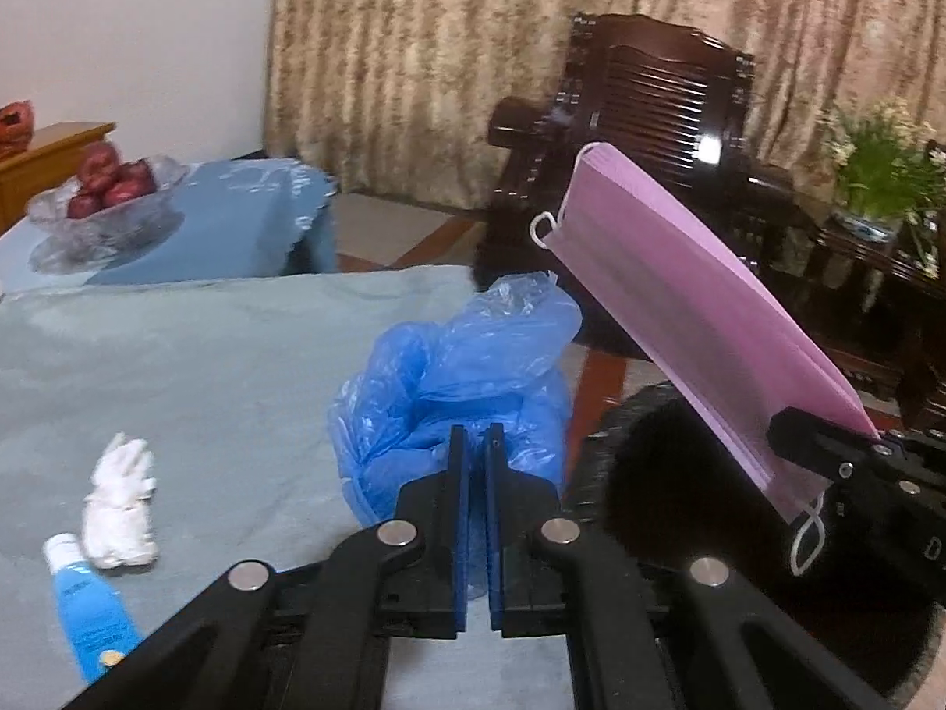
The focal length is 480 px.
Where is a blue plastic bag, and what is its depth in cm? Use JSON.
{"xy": [484, 369], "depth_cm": 14.6}
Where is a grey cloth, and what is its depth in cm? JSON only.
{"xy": [476, 704], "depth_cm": 17.9}
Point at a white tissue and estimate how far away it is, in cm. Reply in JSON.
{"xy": [116, 534], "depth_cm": 19.1}
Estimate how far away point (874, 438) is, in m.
0.116
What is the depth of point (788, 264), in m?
1.614
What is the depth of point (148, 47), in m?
1.362
